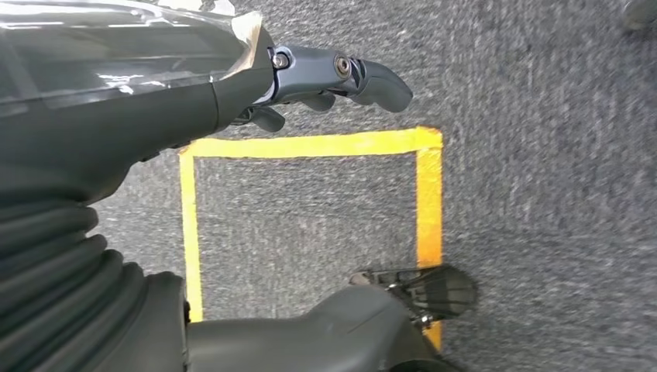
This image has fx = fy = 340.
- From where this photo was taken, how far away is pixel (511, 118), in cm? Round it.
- 59 centimeters.
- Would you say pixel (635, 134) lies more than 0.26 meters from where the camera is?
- Yes.
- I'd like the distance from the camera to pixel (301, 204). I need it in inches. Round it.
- 29 inches.
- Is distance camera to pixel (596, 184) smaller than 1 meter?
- Yes.
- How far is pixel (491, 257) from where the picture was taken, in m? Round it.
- 0.61 meters.
